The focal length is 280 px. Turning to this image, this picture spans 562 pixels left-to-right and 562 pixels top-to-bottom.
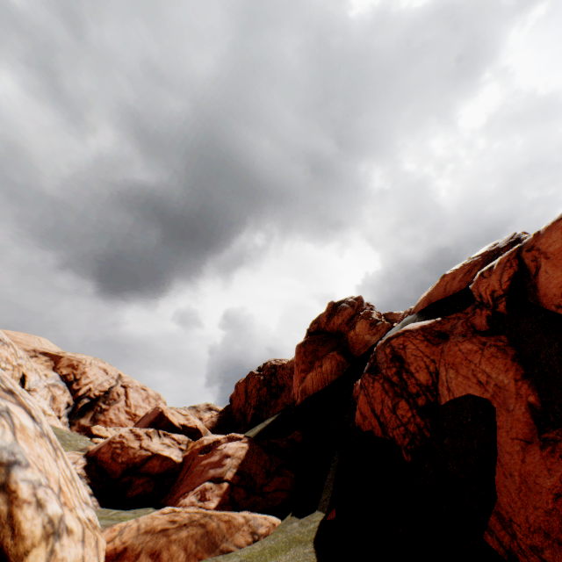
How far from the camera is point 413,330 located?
486 inches

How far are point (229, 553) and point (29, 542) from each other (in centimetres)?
885

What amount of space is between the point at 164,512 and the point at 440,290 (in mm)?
15908

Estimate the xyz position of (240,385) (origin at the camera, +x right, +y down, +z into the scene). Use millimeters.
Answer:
(-7352, 18894, 50594)

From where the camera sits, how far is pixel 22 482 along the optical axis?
3.73m

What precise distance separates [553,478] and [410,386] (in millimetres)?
5054

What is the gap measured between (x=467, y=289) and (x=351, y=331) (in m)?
13.6

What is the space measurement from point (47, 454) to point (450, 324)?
504 inches

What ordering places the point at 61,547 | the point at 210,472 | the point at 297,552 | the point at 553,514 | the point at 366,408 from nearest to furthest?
1. the point at 61,547
2. the point at 553,514
3. the point at 297,552
4. the point at 366,408
5. the point at 210,472

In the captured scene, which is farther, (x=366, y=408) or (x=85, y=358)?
(x=85, y=358)

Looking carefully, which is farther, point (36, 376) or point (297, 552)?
point (36, 376)

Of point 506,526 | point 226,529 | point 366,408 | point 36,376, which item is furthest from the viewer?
point 36,376

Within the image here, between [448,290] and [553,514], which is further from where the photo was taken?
[448,290]

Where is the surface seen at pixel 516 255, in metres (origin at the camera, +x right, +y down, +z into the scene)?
(7.96, -0.85, 9.49)

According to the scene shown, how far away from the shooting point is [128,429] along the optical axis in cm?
2089

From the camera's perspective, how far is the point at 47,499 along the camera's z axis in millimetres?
3994

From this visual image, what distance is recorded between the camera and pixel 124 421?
198ft

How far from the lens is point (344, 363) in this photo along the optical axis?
85.7ft

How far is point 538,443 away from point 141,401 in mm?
74782

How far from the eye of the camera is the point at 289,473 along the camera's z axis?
1577 cm

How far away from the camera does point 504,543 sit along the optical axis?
638 cm

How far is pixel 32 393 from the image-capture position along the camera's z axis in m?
44.9

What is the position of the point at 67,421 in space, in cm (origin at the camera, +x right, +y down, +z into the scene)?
(-3836, 2528, 5041)
